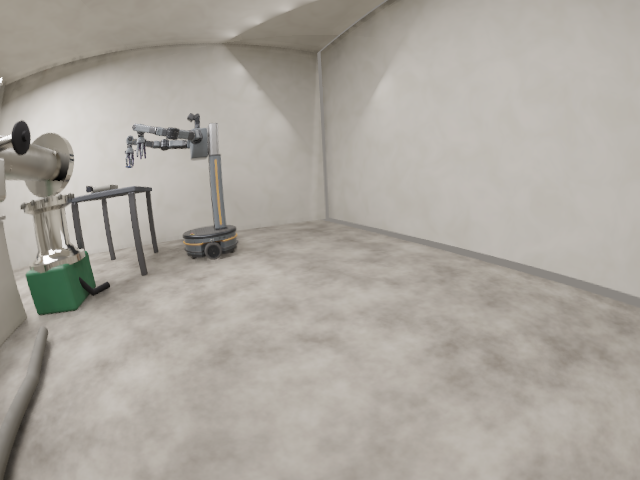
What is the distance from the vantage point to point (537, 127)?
143.1 cm

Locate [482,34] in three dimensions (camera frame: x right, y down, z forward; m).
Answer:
(1.505, -1.903, 1.548)

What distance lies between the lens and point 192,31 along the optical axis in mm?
2589

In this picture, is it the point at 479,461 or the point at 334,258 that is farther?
the point at 334,258

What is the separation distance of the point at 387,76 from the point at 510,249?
2.484m

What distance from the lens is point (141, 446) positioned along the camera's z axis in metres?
0.475

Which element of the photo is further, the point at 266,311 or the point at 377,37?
the point at 377,37

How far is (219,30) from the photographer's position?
274.3 centimetres

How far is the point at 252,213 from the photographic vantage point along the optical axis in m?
3.973

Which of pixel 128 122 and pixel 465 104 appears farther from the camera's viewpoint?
pixel 128 122

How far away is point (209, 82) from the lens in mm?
3229

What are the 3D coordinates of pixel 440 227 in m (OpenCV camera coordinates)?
(1.283, -0.133, 2.580)

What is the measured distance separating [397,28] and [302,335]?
11.387 ft

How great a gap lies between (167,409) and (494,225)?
8.487ft

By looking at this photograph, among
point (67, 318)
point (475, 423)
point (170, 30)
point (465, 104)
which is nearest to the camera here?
point (475, 423)

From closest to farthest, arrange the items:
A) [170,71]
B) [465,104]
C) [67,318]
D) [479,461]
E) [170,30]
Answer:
[479,461], [67,318], [465,104], [170,30], [170,71]

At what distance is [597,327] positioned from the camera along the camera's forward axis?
2.454 ft

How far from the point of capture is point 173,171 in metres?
3.285

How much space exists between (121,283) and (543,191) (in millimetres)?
3572

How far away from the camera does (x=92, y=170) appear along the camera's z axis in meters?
2.664

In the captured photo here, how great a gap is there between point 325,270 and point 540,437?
174.1 centimetres

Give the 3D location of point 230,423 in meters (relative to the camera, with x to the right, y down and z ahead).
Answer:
(-0.277, 0.568, 0.637)

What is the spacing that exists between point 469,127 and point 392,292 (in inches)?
68.95
